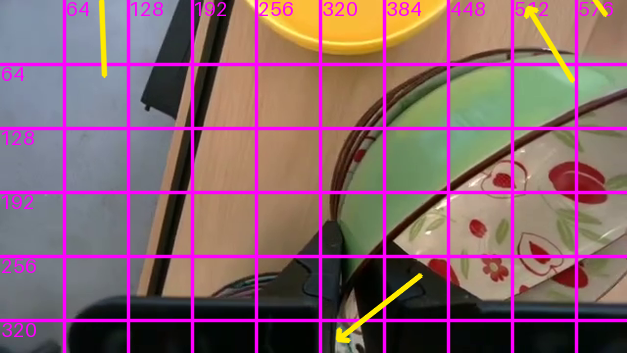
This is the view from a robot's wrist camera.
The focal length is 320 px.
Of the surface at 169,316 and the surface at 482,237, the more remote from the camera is the surface at 482,237.
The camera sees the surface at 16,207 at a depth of 45.8 inches.
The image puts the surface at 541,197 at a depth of 5.3 inches.
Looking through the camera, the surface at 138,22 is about 41.7 inches away.
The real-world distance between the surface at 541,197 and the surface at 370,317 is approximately 4.1 inches.
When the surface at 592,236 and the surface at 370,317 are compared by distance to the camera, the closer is the surface at 370,317.
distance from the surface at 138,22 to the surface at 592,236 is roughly 51.0 inches
